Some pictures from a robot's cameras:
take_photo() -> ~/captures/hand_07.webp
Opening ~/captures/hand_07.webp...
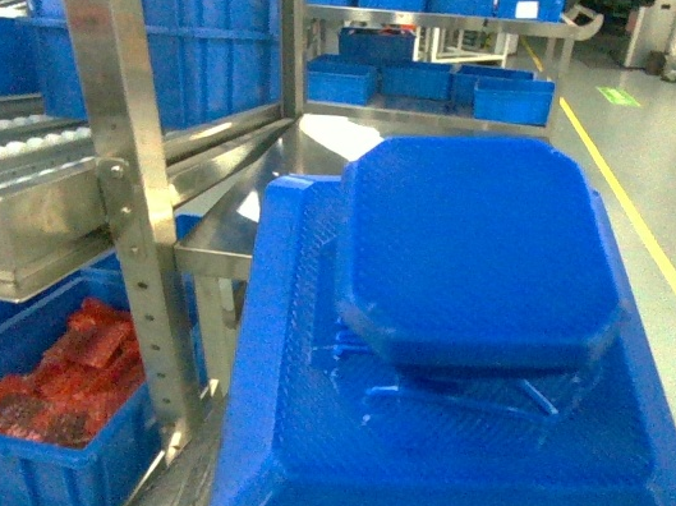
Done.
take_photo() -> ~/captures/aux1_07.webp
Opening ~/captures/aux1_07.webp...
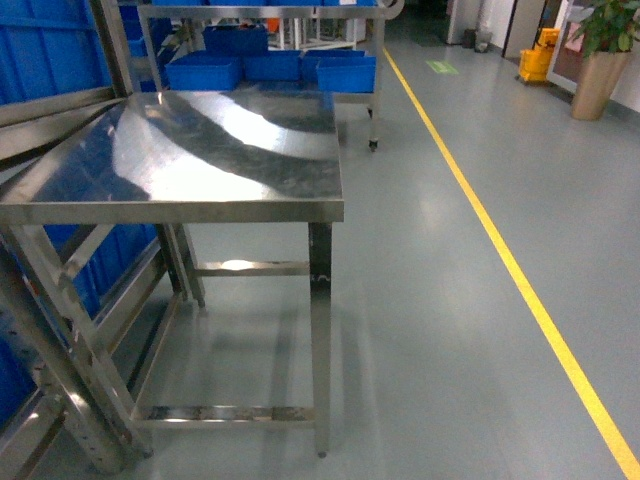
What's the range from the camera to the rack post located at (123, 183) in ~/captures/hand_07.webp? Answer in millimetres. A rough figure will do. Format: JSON {"estimate_mm": 571}
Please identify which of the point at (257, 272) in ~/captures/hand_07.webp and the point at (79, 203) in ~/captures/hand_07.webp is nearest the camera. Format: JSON {"estimate": "point at (257, 272) in ~/captures/hand_07.webp"}
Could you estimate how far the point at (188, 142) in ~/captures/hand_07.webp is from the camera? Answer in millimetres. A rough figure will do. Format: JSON {"estimate_mm": 783}
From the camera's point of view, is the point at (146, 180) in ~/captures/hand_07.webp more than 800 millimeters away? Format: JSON {"estimate": false}
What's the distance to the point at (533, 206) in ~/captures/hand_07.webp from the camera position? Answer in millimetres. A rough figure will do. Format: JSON {"estimate_mm": 62}
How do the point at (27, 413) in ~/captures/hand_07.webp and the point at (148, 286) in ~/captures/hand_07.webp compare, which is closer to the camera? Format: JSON {"estimate": "point at (148, 286) in ~/captures/hand_07.webp"}
